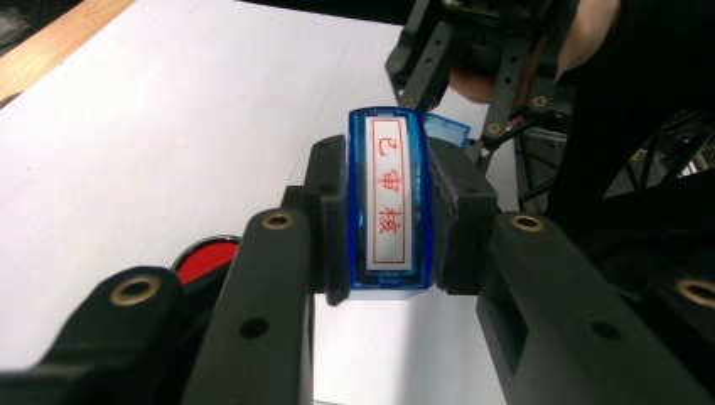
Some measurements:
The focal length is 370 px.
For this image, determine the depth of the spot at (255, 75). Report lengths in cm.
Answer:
around 40.8 cm
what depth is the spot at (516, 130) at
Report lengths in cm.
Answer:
around 17.7 cm
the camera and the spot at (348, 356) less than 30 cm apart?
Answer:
yes
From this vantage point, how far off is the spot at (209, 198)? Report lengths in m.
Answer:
around 0.305 m
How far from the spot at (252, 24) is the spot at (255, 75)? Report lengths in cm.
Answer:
around 11.1 cm
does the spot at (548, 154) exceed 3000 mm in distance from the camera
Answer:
no
